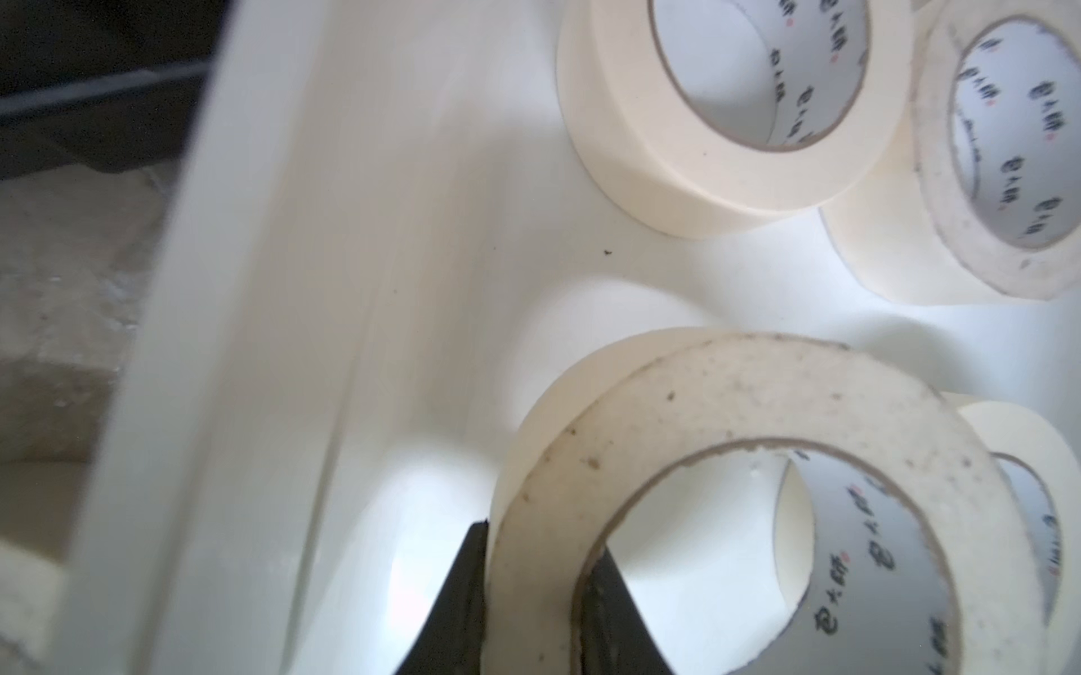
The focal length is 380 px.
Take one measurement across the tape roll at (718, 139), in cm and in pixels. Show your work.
True size ≈ 11.2 cm
Opposite edges: (564, 118), (897, 118)
Size in the image = 897 - 564 = 333 px
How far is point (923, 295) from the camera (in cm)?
15.4
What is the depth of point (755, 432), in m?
0.07
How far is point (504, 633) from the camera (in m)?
0.07
